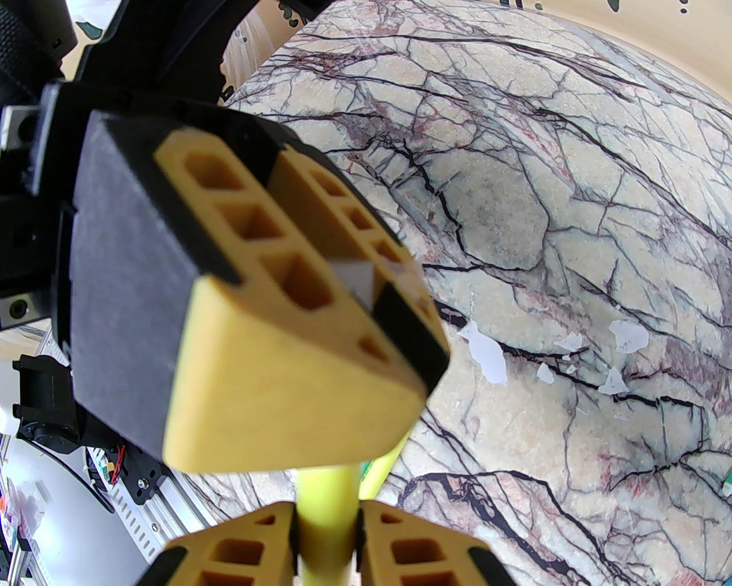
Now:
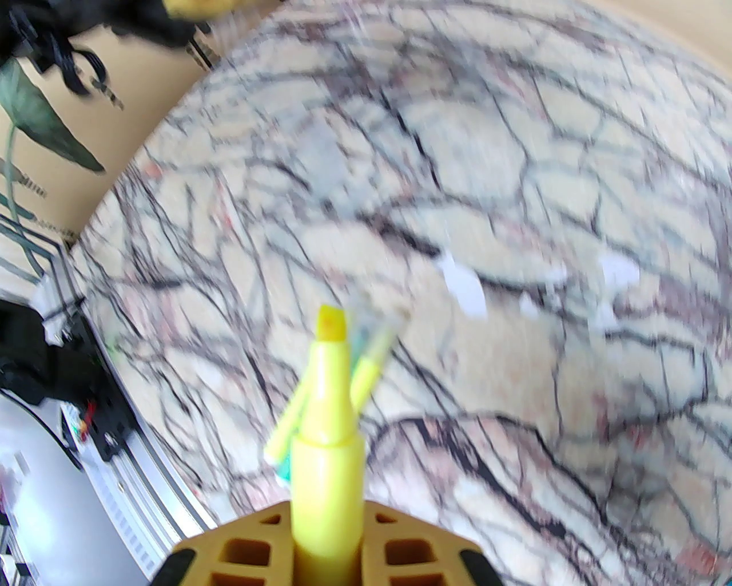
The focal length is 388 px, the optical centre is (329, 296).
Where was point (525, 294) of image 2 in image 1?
[543, 363]
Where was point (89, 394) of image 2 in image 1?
[119, 440]
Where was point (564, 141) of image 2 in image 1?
[584, 201]
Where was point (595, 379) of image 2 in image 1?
[601, 438]
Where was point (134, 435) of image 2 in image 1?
[166, 480]
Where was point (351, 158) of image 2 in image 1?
hidden
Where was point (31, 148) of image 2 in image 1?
hidden
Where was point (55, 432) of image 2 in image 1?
[81, 475]
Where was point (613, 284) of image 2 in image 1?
[624, 350]
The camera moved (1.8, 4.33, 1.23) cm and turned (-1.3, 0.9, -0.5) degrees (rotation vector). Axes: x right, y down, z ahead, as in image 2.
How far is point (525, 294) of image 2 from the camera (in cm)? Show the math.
Match in image 1: (543, 363)
Lens distortion: too large to triangulate
Depth by eye ≈ 22.6 cm
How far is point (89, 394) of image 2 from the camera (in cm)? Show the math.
Match in image 1: (119, 440)
Lens distortion: too large to triangulate
Depth by eye ≈ 34.0 cm
